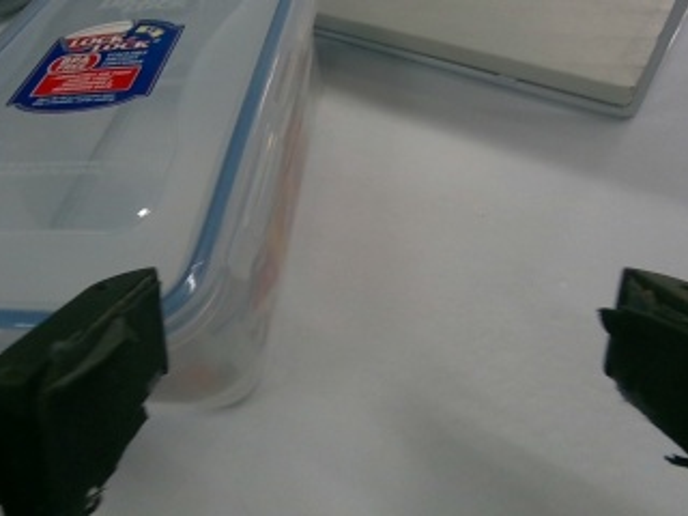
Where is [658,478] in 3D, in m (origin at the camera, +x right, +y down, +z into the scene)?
(0.088, 0.061, 0.129)

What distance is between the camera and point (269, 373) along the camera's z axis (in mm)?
162

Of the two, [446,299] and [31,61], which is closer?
[446,299]

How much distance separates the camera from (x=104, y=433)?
0.221ft

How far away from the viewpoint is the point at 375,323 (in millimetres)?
168

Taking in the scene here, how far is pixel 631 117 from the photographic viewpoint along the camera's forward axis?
21.2cm

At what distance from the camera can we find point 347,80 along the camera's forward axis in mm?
256

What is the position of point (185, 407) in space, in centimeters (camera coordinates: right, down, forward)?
(-5.4, 5.1, 15.8)

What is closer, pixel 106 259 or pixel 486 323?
pixel 106 259

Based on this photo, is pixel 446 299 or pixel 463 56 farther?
pixel 463 56

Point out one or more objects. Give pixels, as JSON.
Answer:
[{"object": "box", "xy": [91, 138]}]

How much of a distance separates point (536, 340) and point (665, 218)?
0.077m

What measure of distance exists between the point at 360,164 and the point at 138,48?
0.109m

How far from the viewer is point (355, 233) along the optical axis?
193mm

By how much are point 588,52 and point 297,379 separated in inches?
7.90

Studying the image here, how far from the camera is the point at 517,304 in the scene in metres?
0.166

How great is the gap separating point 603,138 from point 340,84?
133mm

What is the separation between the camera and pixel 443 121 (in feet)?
0.745
